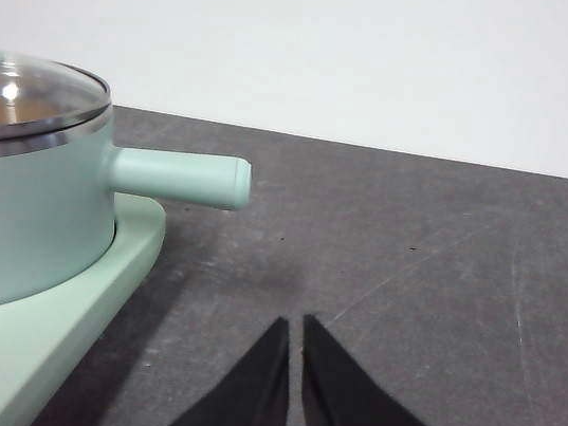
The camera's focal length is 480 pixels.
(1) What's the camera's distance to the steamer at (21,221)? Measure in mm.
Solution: about 237 millimeters
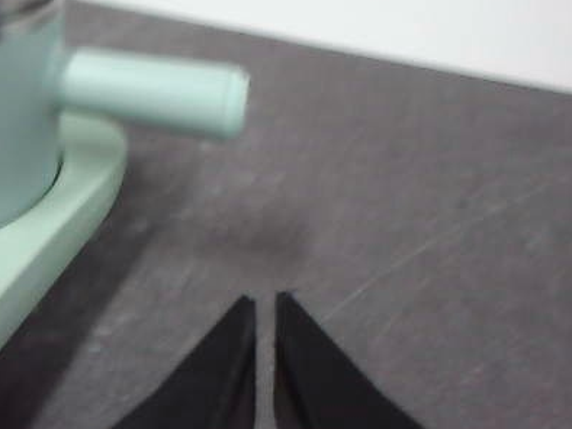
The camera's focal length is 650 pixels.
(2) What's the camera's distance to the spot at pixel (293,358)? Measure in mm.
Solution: about 97 millimeters
